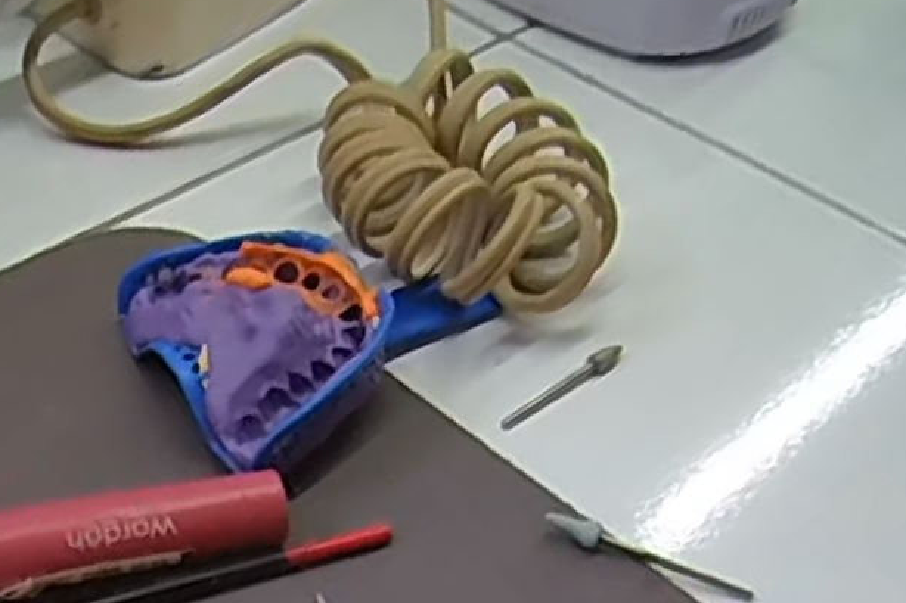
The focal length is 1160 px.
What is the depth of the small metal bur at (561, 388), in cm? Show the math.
Edge pixels: (500, 423), (623, 351)
Physical size: about 3.8 cm
Size in the image = sqrt((623 - 500)^2 + (423 - 351)^2) = 143 px
Distance = focal length * physical size / size in the image = 1160 * 3.8 / 143 = 30.8 cm
